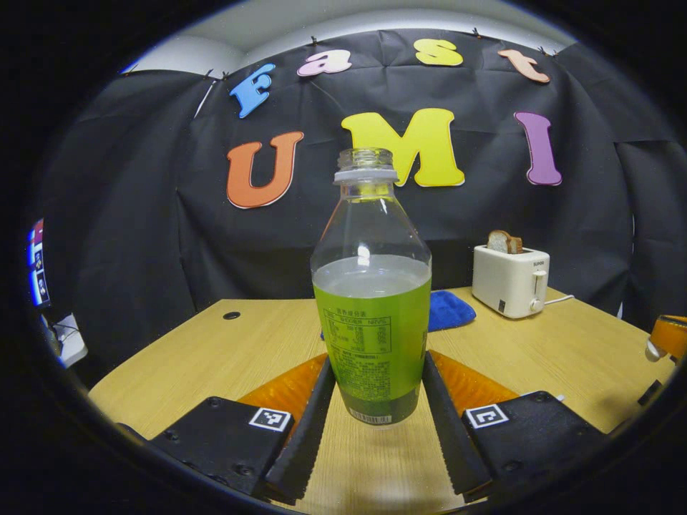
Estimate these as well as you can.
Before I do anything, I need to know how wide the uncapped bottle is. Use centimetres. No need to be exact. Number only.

5

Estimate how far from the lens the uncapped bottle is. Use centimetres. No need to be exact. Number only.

9

